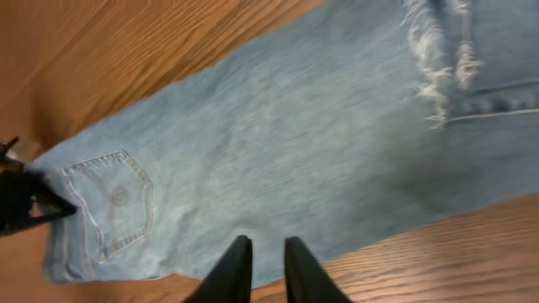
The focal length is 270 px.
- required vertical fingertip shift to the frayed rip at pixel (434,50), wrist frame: 55 mm up
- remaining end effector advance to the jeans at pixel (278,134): 174 mm
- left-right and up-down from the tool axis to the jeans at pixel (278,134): 10 mm to the right, then 24 mm down
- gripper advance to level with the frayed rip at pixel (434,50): 140 mm
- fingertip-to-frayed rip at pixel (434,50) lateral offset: 122 mm to the right
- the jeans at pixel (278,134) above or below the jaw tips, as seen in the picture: above
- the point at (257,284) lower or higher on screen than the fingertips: lower
